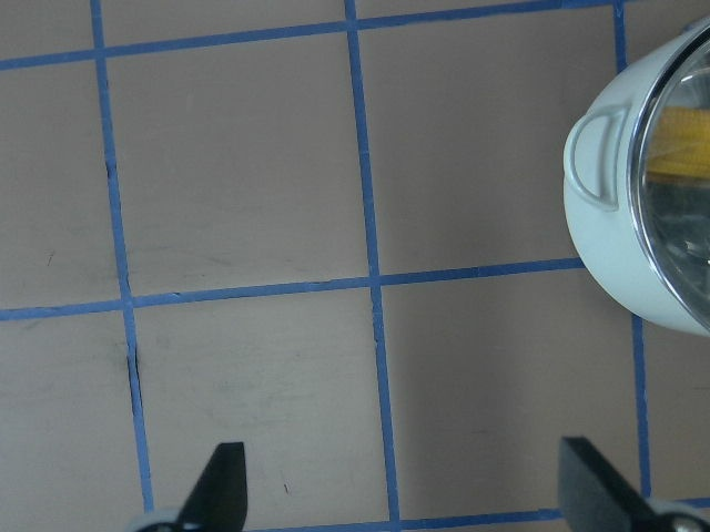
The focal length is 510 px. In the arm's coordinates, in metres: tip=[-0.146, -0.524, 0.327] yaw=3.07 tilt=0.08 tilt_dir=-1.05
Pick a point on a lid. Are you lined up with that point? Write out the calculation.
Lid: at (669, 183)
Spot straight below the gripper: (387, 315)
Offset right in the picture ≈ 0.223 m
Offset up in the picture ≈ 0.114 m
Picture right, in the arm's axes = (cos(yaw), sin(yaw)) = (cos(3.07), sin(3.07)) = (-0.997, 0.072)
Picture up, in the arm's axes = (-sin(yaw), cos(yaw)) = (-0.072, -0.997)
Move = offset right × picture right + offset up × picture up = 0.223 × (-0.997, 0.072) + 0.114 × (-0.072, -0.997) = (-0.231, -0.098) m
New position = tip + move = (-0.146, -0.524) + (-0.231, -0.098) = (-0.377, -0.622) m
Length of the move = √((-0.231)² + (-0.098)²) = 0.251 m
Lined up (within 0.02 m)? 0.251 ≥ 0.02, so no
